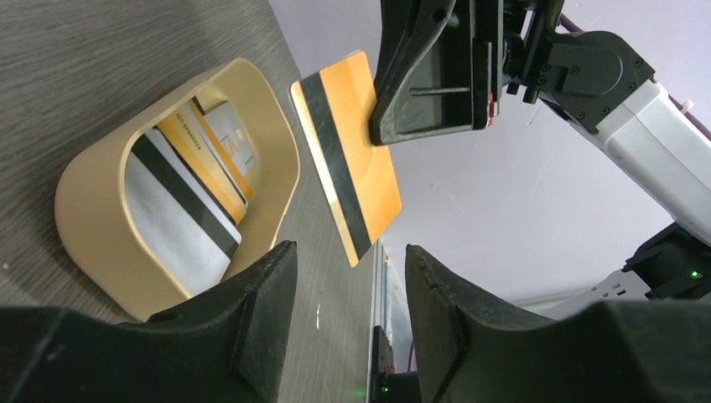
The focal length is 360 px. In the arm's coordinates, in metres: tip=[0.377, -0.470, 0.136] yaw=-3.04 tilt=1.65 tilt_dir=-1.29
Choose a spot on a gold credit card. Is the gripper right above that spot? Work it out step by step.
Gold credit card: at (334, 94)
Spot straight below the gripper: (139, 309)
Error right in the image: about -0.048 m (as if seen from straight overhead; perspective puts the point's pixel right of the landing spot)
Error up in the image: about 0.038 m
Image right, in the arm's axes = (cos(yaw), sin(yaw)) = (cos(-3.04), sin(-3.04)) = (-0.995, -0.101)
Image up, in the arm's axes = (-sin(yaw), cos(yaw)) = (0.101, -0.995)
Move = error right * image right + error up * image up = -0.048 * (-0.995, -0.101) + 0.038 * (0.101, -0.995) = (0.052, -0.033) m
New position = tip + move = (0.377, -0.470) + (0.052, -0.033) = (0.429, -0.503) m
Distance to move = sqrt(0.052^2 + (-0.033)^2) = 0.062 m
Lined up (within 0.02 m)? 0.062 >= 0.02, so no
